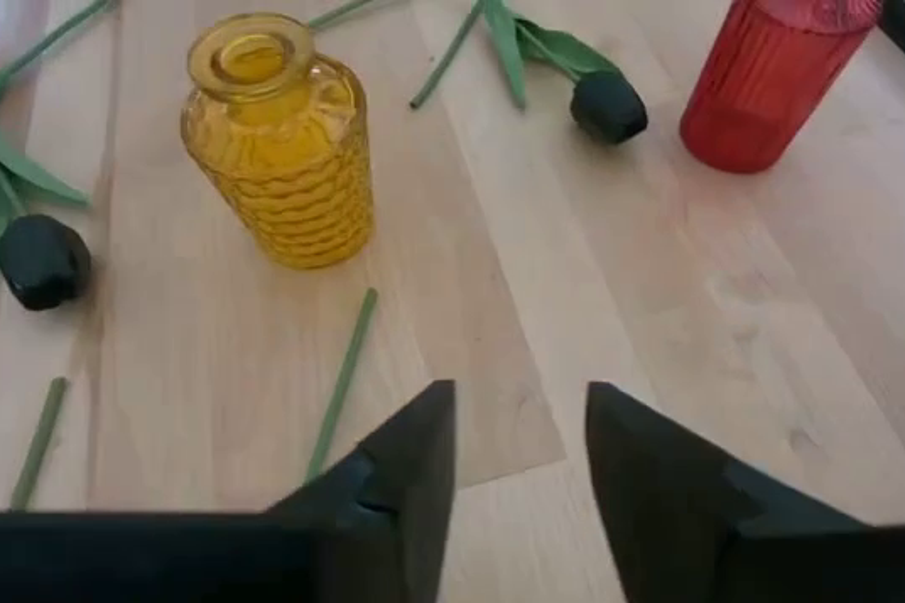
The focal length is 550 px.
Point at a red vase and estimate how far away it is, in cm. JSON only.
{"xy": [787, 41], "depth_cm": 23.5}
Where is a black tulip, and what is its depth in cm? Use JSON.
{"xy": [41, 252], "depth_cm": 23.8}
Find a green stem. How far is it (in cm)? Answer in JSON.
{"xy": [348, 363], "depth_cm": 24.3}
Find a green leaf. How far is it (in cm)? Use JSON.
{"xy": [514, 75], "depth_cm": 32.9}
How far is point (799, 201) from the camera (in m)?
0.293
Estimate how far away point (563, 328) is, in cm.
25.4
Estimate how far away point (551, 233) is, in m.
0.280
